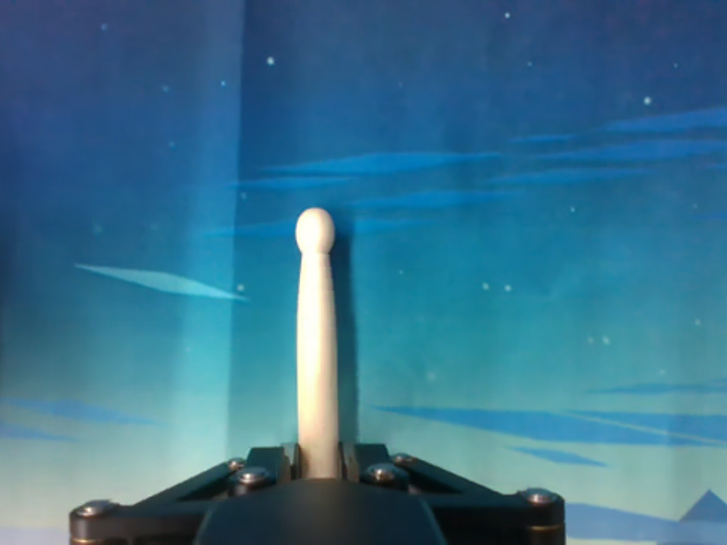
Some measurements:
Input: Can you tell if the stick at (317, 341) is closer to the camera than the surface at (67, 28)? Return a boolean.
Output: true
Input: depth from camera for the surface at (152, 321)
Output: about 263 millimetres
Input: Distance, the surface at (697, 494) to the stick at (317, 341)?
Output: about 165 millimetres
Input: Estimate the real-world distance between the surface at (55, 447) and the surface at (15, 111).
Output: about 132 millimetres
